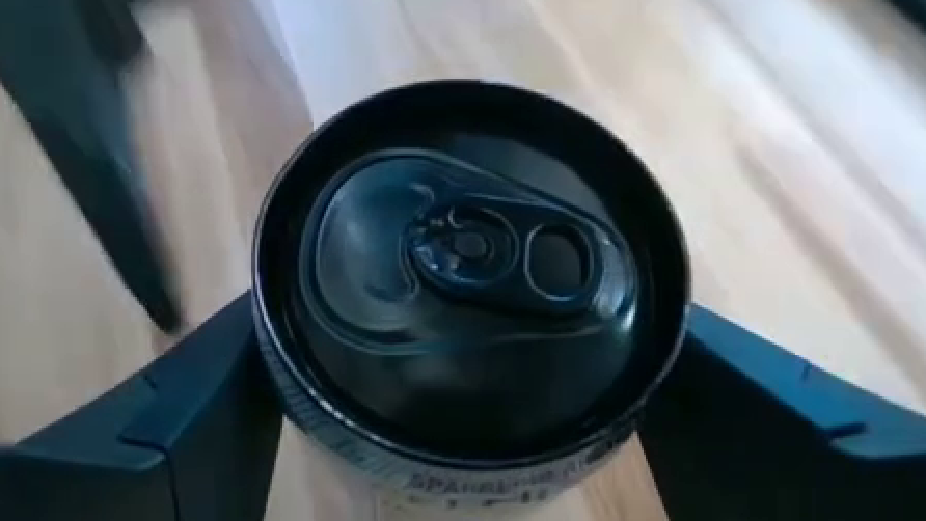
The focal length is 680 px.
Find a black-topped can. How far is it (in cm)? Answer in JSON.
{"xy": [474, 266], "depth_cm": 9.0}
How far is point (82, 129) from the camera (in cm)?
13.4
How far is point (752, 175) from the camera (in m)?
0.308
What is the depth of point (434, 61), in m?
0.352
